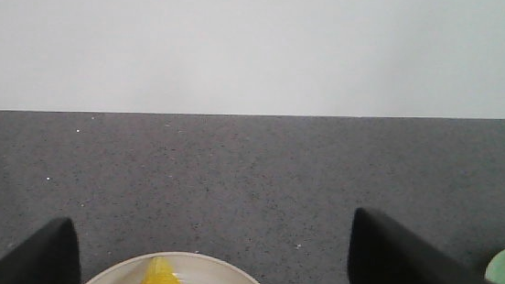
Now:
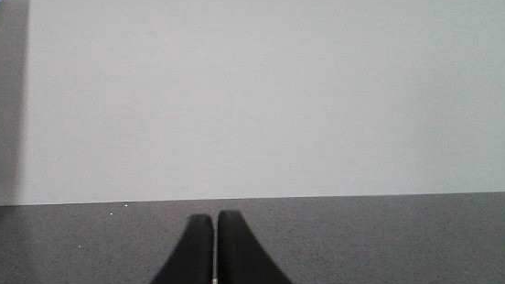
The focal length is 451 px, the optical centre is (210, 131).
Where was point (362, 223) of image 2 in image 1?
[320, 159]
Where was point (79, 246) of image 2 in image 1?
[47, 178]
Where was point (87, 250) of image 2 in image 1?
[55, 185]
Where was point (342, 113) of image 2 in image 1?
[320, 35]
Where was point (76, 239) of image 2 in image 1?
[44, 168]
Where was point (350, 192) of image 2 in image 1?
[315, 111]
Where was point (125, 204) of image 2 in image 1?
[92, 116]
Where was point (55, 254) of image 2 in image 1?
[24, 187]
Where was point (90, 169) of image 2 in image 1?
[53, 78]
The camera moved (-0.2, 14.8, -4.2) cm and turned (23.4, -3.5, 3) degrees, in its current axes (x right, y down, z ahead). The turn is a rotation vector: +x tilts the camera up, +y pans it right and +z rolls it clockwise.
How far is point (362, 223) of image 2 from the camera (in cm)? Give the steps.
In image 1: (320, 159)
Lens distortion: small
With the camera's turn undone = (320, 159) rotated by (-23.4, 3.5, -3) degrees = (372, 355)
Shift in y = 355 - 223 = 132 px
Pixels from centre = 355 - 131 = 224 px
Depth = (focal length × move down - pixels from centre × move ahead) / shift = (451 × 14.8 - 224 × (-4.2)) / 132 = (6674.8 - (-940.8)) / 132 = 7615.6 / 132 = 57.7 cm
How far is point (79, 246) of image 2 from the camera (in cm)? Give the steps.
In image 1: (47, 178)
Lens distortion: small
With the camera's turn undone = (47, 178) rotated by (-23.4, 3.5, -3) degrees = (65, 391)
Shift in y = 391 - 246 = 145 px
Pixels from centre = 391 - 131 = 260 px
Depth = (focal length × move down - pixels from centre × move ahead) / shift = (451 × 14.8 - 260 × (-4.2)) / 145 = (6674.8 - (-1092)) / 145 = 7766.8 / 145 = 53.6 cm
